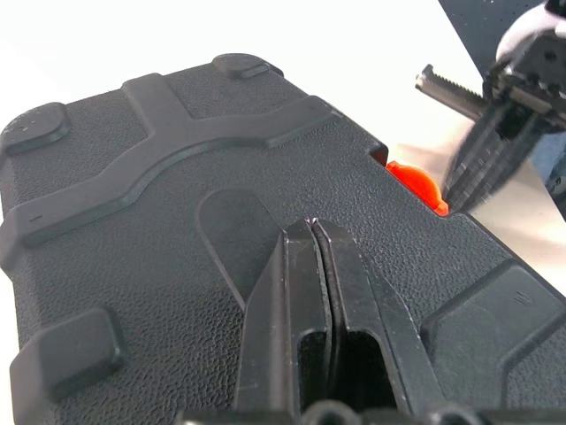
Less than 5 cm between the lens and the spot at [87, 401]? Format: JSON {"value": false}
Less than 5 cm between the lens and the spot at [392, 227]? Format: JSON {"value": false}
Less than 15 cm between the lens and the spot at [47, 351]? Format: JSON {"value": true}
Less than 4.5 cm between the lens and the spot at [418, 298]? Format: JSON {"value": false}
Less than 30 cm between the lens and the spot at [214, 159]? Format: JSON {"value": true}
